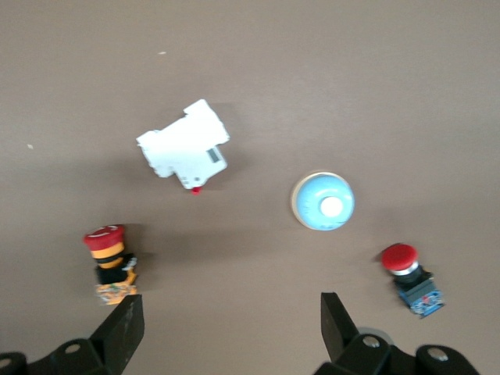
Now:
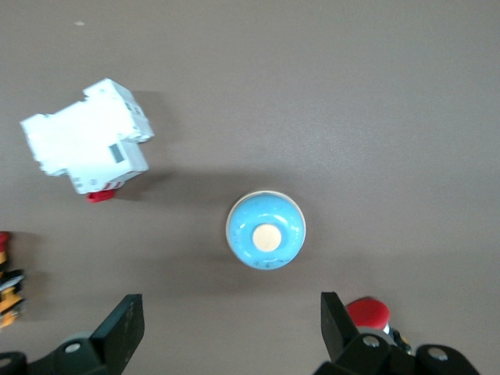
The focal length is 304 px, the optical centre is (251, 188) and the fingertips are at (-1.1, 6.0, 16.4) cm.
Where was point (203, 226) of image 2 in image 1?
[273, 203]
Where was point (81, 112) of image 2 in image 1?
[183, 126]
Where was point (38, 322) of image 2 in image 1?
[149, 291]
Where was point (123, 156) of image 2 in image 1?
[218, 157]
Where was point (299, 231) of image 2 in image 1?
[351, 199]
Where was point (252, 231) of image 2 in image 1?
[319, 204]
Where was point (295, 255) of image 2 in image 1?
[350, 216]
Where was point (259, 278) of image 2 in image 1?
[322, 237]
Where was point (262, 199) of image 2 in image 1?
[321, 179]
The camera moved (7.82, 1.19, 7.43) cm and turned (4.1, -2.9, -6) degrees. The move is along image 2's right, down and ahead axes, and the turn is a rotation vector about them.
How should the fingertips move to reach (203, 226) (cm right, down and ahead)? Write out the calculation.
Match in image 1: (273, 203)
Lens distortion: small
Corrected for the turn = (273, 203) rotated by (-4.1, 2.9, 6) degrees = (286, 228)
Parallax in x = 286 - 203 = 83 px
Pixels from centre = 286 - 251 = 35 px
Depth = (focal length * move right - pixels from centre * move ahead) / parallax = (304 * 7.82 - 35 * 7.43) / 83 = (2377.28 - 260.05) / 83 = 2117.23 / 83 = 25.5 cm
Right of the camera = (x - centre x) * depth / focal length = (203 - 251) * 25.5 / 304 = -4.0 cm
Down from the camera = (y - centre y) * depth / focal length = (226 - 188) * 25.5 / 304 = 3.2 cm
Offset = (right, down, depth) - fingertips = (-4.0, 3.2, 25.5) - (-1.1, 6.0, 16.4) = (-2.9, -2.8, 9.1) cm
Would closing now pinch that exact spot? no
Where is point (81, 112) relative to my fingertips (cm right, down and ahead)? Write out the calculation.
Match in image 1: (183, 126)
Lens distortion: small
Corrected for the turn = (183, 126) rotated by (-4.1, 2.9, 6) degrees = (205, 143)
Parallax in x = 205 - 81 = 124 px
Pixels from centre = 205 - 251 = -46 px
Depth = (focal length * move right - pixels from centre * move ahead) / parallax = (304 * 7.82 - (-46) * 7.43) / 124 = (2377.28 - (-341.78)) / 124 = 2719.06 / 124 = 21.9 cm
Right of the camera ~ -12.4 cm
Down from the camera ~ -5.6 cm
Offset = (right, down, depth) - fingertips = (-12.4, -5.6, 21.9) - (-1.1, 6.0, 16.4) = (-11.3, -11.6, 5.5) cm
Would closing now pinch that exact spot? no
